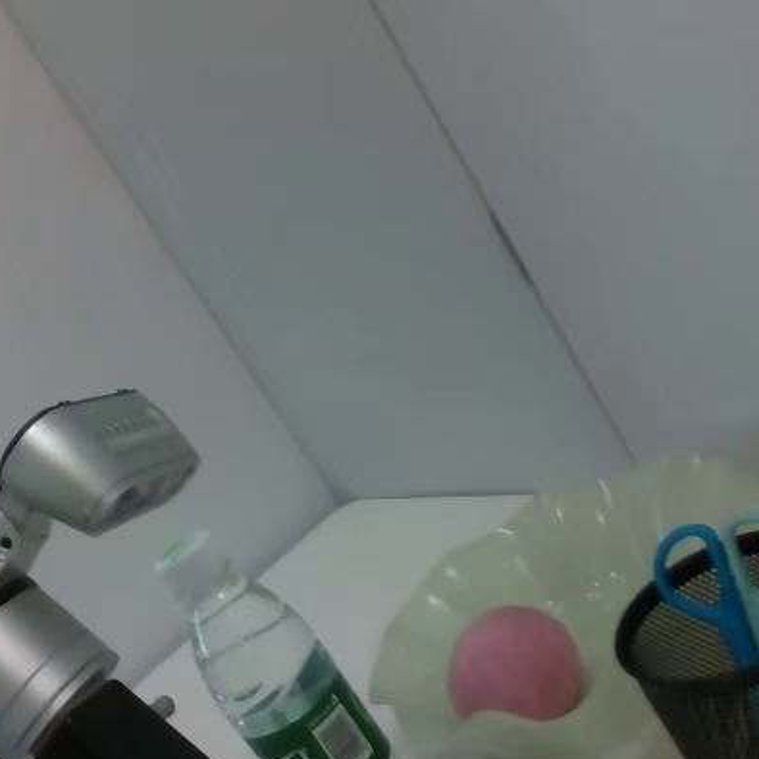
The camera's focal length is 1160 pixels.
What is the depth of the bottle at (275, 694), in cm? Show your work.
Actual span ≈ 5.8 cm
Opposite edges: (233, 725), (329, 655)
Span in the image = √((329 - 233)² + (725 - 655)²) = 119 px
Depth = focal length × actual span / span in the image = 1160 × 5.8 / 119 = 56.5 cm
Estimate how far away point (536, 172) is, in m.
0.638
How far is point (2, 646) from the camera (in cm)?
45.5
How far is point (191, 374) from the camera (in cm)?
103.0
